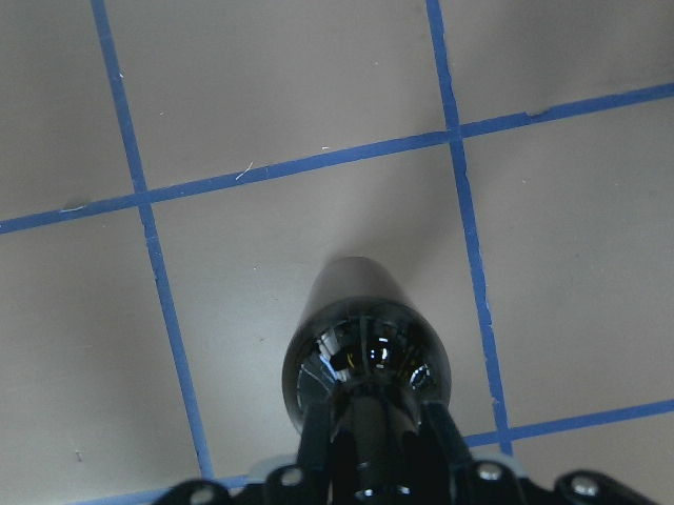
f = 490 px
Looking at this photo, what's the depth of the spot at (65, 88)? Tell me briefly. Answer: Estimated at 36.7 cm.
farther from camera: the spot at (401, 467) than the spot at (118, 484)? Answer: nope
Say the depth of the spot at (555, 49). Tell me briefly. Answer: Its depth is about 35.2 cm.
Tell me the distance from the viewpoint to the spot at (588, 95). Tell me briefly. Answer: Roughly 35.5 cm.
Distance from camera to the spot at (594, 296): does it exceed 20 cm? Answer: yep
How much distance lies between the spot at (555, 49) and the spot at (594, 296), point to point? Tell me briefly. Answer: The distance is about 18.6 cm.
What's the camera depth reading for the spot at (438, 452)? Tell me briefly. Answer: The spot at (438, 452) sits about 12.9 cm away.
